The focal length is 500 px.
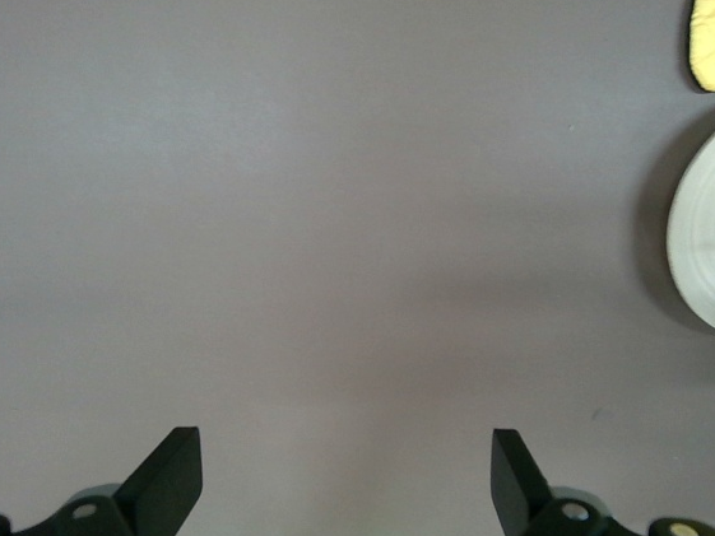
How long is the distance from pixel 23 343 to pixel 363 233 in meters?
0.45

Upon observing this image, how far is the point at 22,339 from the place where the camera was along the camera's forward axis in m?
0.63

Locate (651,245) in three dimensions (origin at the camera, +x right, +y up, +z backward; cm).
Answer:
(37.0, 2.9, -60.3)

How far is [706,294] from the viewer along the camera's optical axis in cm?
58.2

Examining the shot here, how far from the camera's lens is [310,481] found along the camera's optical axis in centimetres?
67.3

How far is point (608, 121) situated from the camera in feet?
1.87

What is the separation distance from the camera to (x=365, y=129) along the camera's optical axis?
573 millimetres

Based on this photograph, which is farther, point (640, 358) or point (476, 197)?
point (640, 358)

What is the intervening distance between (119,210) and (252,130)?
0.616 feet

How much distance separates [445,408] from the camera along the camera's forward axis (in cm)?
64.9

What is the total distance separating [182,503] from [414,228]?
48.6 cm

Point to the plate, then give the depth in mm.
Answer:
(713, 253), 583 mm

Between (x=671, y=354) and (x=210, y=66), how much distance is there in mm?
677

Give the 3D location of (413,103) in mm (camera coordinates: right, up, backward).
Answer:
(65, 189, -567)

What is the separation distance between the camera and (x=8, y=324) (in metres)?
0.63

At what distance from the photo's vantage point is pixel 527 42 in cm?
55.3

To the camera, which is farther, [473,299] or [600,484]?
[600,484]
